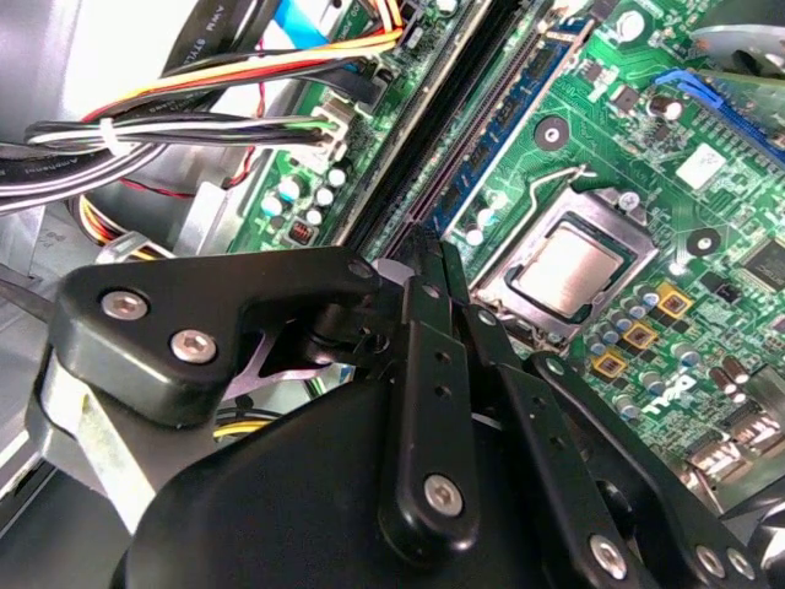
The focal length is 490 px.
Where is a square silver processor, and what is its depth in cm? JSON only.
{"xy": [573, 266], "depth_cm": 18.8}
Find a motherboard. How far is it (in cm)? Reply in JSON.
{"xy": [601, 177], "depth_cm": 17.6}
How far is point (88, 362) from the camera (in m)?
0.072
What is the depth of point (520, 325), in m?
0.205
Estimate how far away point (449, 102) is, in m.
0.164
